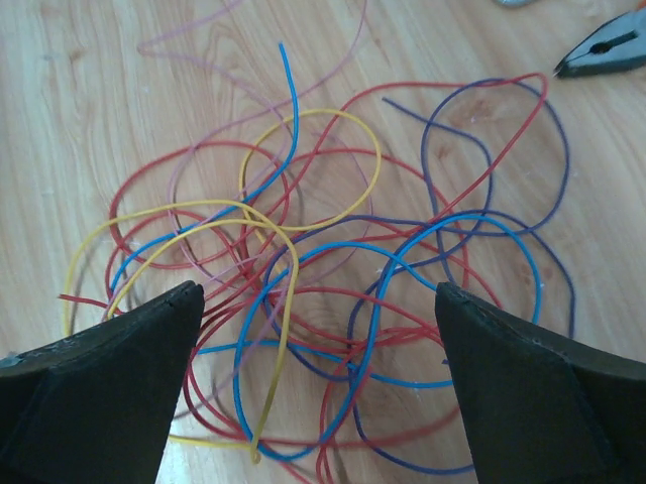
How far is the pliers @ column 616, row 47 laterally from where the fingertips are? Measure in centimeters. 16.3 cm to the right
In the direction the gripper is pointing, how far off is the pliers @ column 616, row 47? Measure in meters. 0.129 m
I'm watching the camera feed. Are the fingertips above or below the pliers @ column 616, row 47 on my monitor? below
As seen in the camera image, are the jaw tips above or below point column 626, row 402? above
